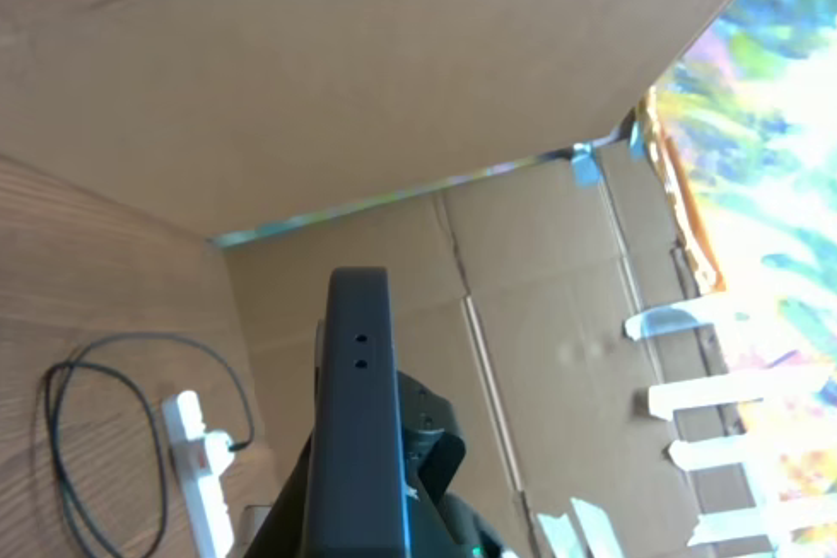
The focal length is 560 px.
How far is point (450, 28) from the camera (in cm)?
50.9
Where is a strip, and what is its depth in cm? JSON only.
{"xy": [742, 386], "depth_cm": 100.9}
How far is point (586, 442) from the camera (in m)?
1.016
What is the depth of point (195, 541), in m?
0.667
